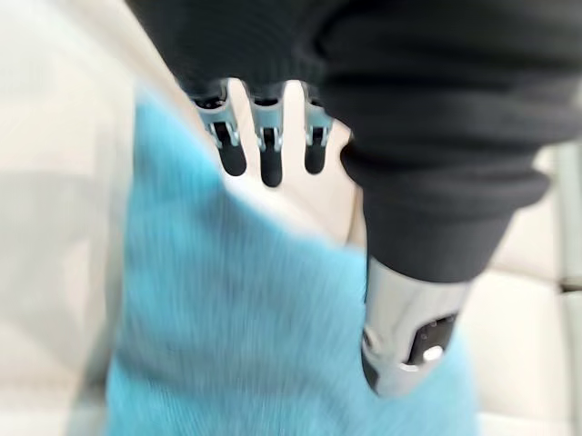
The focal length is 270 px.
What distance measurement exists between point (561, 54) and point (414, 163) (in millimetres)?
22

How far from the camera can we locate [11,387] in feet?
0.412

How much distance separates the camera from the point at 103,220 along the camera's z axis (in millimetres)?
167

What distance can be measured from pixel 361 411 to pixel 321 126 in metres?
0.148

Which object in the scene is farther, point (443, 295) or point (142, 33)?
point (142, 33)

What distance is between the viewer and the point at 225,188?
0.489 ft

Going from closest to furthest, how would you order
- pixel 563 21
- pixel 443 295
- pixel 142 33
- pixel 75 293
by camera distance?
pixel 563 21 < pixel 443 295 < pixel 75 293 < pixel 142 33

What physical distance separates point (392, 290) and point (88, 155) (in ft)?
0.609

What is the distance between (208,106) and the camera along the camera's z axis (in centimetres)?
12.3

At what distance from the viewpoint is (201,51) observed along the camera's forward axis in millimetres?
75

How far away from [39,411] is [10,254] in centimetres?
7.9

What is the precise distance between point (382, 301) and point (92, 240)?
170 mm

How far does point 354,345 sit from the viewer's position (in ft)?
0.457

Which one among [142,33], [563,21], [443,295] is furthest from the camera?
[142,33]

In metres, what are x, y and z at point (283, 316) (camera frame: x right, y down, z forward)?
(-0.008, 0.044, 0.133)

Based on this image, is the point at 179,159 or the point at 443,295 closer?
the point at 443,295

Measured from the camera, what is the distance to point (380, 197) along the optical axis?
5.7cm

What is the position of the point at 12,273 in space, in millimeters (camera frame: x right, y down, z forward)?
(-137, 24, 130)

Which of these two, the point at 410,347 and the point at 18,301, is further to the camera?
the point at 18,301

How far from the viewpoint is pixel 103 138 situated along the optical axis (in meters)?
0.171

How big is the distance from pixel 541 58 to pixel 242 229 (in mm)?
124

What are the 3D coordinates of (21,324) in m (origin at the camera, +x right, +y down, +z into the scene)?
(-0.134, 0.048, 0.131)

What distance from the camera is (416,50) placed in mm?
40
